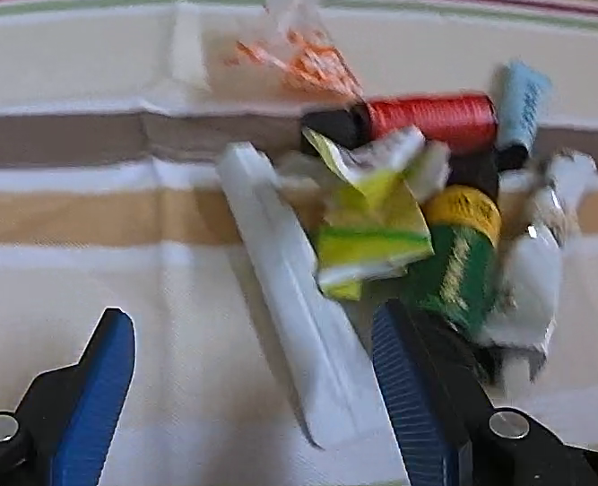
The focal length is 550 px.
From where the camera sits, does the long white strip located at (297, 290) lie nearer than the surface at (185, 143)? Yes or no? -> yes
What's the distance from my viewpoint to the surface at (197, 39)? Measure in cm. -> 23.9 cm
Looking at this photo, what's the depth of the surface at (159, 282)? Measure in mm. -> 158 mm
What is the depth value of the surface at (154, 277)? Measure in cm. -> 15.9 cm
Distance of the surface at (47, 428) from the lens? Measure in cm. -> 7.8 cm
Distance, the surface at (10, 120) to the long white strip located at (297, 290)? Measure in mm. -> 137 mm
